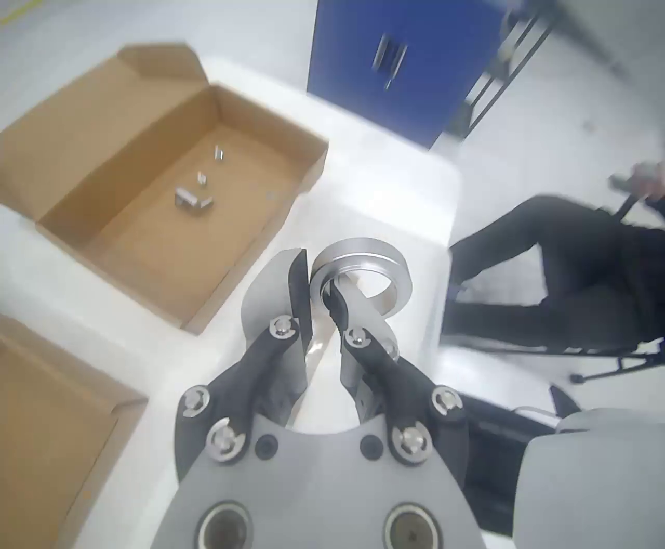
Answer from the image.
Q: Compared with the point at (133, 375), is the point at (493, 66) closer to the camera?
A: Nope.
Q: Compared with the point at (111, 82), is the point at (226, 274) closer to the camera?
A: Yep.
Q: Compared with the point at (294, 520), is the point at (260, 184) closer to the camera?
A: Nope.
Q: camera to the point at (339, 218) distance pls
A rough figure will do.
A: 41 cm.
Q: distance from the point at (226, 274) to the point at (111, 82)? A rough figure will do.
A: 47 cm.
